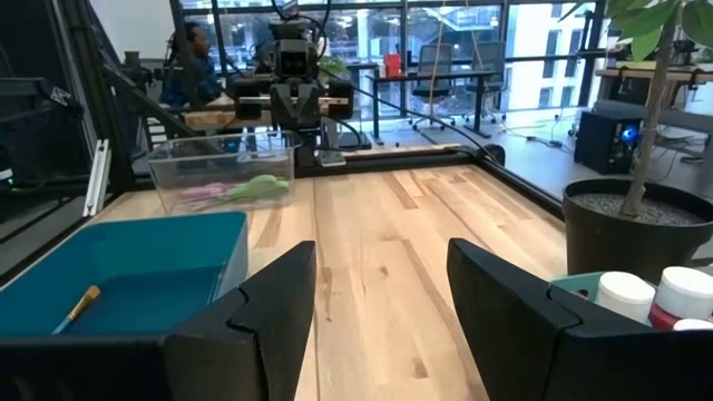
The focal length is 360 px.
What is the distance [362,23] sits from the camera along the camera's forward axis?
15.364 feet

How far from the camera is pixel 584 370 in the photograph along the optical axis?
0.176 feet

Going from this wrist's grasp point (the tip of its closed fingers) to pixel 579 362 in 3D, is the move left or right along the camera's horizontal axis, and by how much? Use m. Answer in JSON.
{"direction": "right", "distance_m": 0.024}

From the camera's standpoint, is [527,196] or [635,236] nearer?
[635,236]

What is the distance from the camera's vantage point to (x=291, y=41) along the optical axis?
53.8cm

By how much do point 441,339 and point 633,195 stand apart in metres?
0.227

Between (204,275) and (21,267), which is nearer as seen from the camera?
(204,275)

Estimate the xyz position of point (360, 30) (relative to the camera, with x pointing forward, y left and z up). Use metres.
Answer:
(4.701, -0.073, 2.180)

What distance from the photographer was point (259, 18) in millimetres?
4448

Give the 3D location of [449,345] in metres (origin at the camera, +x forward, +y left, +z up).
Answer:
(0.313, -0.082, -0.128)

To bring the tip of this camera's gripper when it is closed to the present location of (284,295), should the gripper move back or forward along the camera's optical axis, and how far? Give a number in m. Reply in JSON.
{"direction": "back", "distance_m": 0.038}

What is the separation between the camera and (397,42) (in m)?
4.795

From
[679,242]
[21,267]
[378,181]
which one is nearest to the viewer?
[679,242]

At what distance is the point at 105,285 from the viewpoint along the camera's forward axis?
41.3cm

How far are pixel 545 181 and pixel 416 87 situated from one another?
237.6cm

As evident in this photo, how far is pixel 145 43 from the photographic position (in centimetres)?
369.3

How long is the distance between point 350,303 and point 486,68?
5.246 meters

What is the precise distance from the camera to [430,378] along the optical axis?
0.924ft

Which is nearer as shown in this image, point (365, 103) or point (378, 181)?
point (378, 181)

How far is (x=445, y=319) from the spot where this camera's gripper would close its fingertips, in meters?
0.265

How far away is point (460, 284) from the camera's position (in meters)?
0.096

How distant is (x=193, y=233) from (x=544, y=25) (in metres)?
5.657

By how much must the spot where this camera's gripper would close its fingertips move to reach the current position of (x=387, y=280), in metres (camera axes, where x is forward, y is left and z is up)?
(0.297, -0.026, -0.073)

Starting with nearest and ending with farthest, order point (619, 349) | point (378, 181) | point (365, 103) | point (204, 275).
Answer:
point (619, 349) → point (204, 275) → point (378, 181) → point (365, 103)

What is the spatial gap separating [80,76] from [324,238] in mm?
528

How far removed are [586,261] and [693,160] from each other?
3.727m

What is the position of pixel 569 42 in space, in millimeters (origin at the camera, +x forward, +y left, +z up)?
(4808, -2883, 2081)
